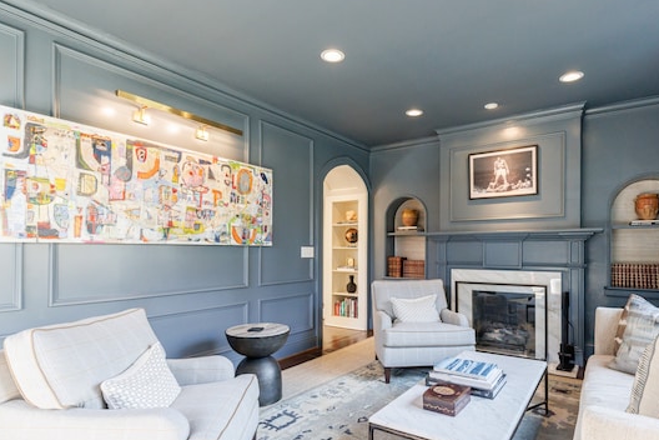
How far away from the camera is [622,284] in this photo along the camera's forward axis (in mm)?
3787

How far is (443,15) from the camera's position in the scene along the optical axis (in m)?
2.47

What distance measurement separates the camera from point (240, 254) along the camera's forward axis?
3764mm

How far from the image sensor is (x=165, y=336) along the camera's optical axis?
123 inches

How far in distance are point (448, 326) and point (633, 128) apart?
2.79 meters

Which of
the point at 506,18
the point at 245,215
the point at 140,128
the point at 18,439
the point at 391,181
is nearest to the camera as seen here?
the point at 18,439

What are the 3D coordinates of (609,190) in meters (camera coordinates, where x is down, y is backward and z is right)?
(-0.30, -3.93, 2.91)

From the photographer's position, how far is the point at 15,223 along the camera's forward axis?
93.8 inches

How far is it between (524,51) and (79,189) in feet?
10.8

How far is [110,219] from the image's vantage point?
111 inches

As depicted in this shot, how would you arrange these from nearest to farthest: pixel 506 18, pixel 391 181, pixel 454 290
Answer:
pixel 506 18, pixel 454 290, pixel 391 181

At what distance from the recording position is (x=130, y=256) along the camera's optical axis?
116 inches

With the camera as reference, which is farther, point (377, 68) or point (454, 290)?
point (454, 290)

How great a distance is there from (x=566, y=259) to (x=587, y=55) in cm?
201

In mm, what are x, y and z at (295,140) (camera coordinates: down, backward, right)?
(-891, -4477, -379)

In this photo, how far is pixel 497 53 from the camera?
9.62 ft

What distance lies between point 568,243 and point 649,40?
197 cm

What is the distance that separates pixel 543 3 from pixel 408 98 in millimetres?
1625

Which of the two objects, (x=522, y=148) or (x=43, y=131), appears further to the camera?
(x=522, y=148)

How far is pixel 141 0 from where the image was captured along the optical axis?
95.7 inches

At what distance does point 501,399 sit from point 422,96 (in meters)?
2.83

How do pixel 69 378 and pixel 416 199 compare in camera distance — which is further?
pixel 416 199

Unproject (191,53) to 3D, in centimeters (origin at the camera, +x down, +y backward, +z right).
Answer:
(-125, -305, -103)
